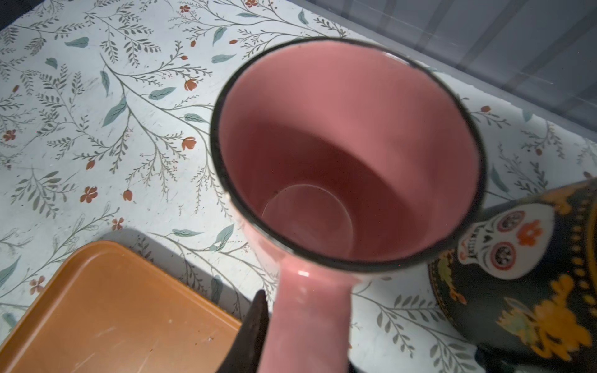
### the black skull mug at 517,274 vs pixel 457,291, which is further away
Pixel 457,291

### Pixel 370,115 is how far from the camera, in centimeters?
9.8 cm

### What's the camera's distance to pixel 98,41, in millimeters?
274 mm

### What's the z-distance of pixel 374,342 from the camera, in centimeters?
16.2 cm

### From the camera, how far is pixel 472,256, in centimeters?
13.4 cm

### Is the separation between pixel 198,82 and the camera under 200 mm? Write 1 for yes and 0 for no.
0

